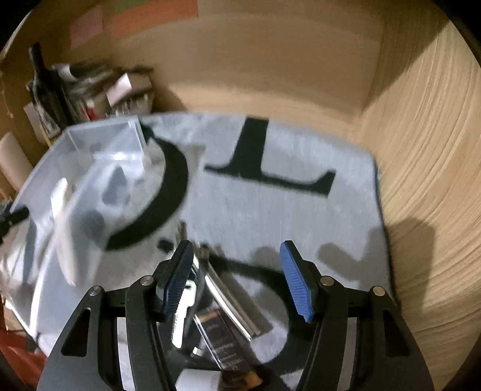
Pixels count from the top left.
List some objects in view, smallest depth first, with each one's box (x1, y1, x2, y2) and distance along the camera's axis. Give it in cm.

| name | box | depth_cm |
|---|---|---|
| silver metal rod | [193, 255, 262, 341] | 13.9 |
| white key | [171, 280, 196, 348] | 14.0 |
| small white box | [106, 73, 152, 107] | 25.6 |

